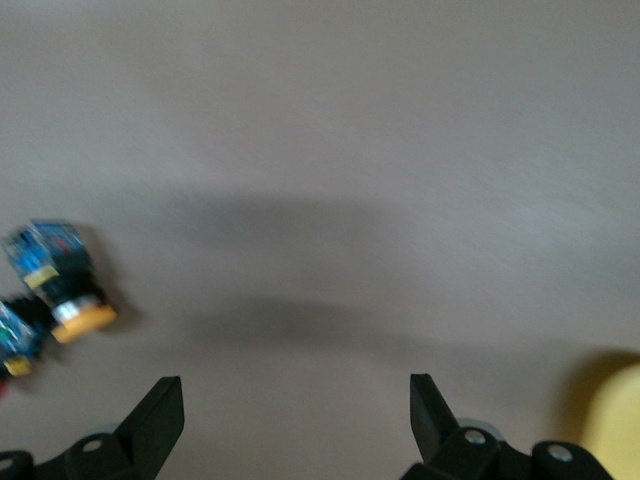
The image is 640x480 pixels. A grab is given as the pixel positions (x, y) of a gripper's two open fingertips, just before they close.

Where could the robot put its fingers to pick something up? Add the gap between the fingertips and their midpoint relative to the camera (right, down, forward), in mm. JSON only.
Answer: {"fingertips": [[49, 220], [99, 332]], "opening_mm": 90, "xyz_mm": [-182, 25, 282]}

